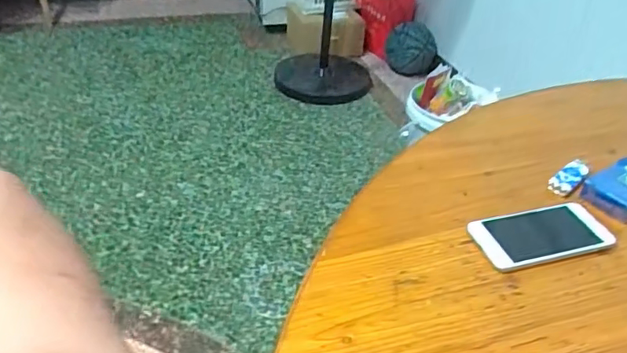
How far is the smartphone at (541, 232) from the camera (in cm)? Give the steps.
Edges: (479, 248), (602, 223)
Actual size parallel to the image plane ≈ 12.1 cm
Size in the image = √((602 − 479)² + (248 − 223)²) = 126 px
Focal length ≈ 560 px
Depth = focal length × actual size ÷ size in the image = 560 × 12.1 ÷ 126 = 53.8 cm
